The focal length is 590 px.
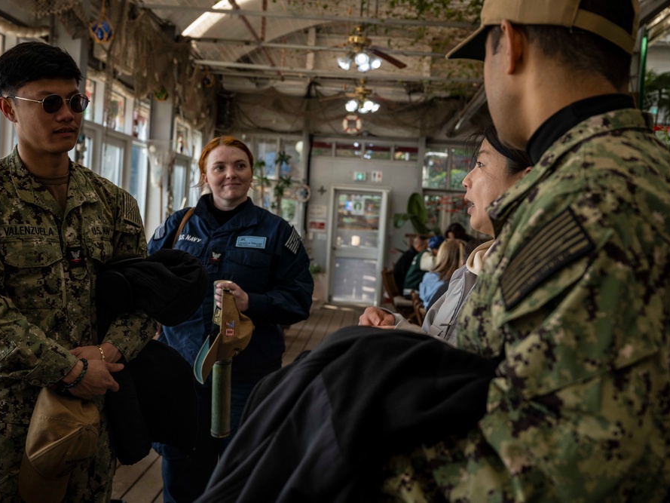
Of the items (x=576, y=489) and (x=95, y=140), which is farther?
(x=95, y=140)

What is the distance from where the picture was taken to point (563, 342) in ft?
2.31

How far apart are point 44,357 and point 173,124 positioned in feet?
26.0

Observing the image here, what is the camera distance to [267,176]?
42.1ft

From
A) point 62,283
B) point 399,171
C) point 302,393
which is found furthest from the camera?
point 399,171

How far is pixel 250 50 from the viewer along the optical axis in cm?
1023

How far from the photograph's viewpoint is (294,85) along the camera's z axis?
11879 mm

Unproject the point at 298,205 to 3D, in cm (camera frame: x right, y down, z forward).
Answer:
(-80, -100, 1282)

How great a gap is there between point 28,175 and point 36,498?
882 mm

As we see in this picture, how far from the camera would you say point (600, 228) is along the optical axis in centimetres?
72

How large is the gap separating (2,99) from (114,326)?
2.41 feet

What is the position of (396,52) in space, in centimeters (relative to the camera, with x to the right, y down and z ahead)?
(83, -267, 795)

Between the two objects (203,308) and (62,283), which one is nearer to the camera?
(62,283)

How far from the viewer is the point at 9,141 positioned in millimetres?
5278

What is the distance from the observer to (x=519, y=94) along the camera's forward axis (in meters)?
0.94

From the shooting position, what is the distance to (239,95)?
1227cm

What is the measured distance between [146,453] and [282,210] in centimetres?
1113

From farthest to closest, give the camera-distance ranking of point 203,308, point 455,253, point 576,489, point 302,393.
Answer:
point 455,253, point 203,308, point 302,393, point 576,489

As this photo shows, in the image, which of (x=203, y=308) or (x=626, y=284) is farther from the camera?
(x=203, y=308)

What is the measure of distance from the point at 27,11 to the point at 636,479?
545 cm

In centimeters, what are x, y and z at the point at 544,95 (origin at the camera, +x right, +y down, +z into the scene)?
(32, -24, 91)

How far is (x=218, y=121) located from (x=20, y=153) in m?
10.7

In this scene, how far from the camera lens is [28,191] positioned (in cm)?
166
